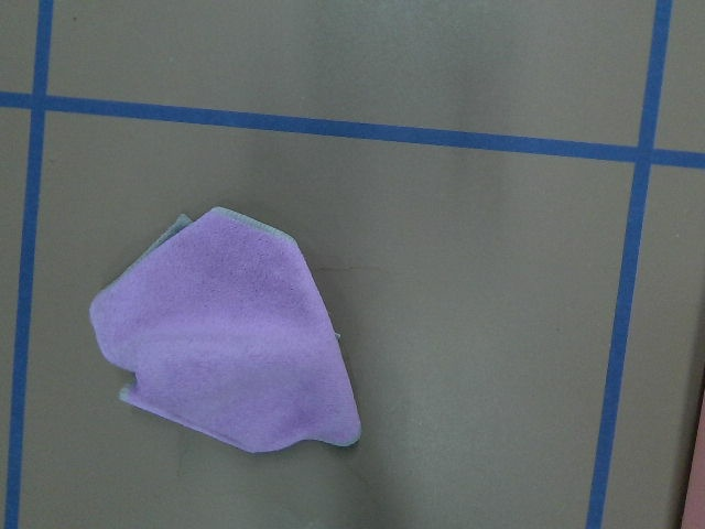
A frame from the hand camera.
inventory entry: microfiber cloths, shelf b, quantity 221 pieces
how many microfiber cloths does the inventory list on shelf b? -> 221 pieces
I want to know how far the spot at pixel (x=479, y=81) is from the purple cloth near (x=230, y=343). In inches, please. No need to be exact. Number only. -> 9
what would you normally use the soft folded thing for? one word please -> cleaning
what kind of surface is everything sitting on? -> a grey surface with blue grid lines
Where along the depth axis is the purple cloth near (x=230, y=343), counting from the camera in inches? No need to be exact. Number only. -> 11
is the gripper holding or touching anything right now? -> no, nothing in view
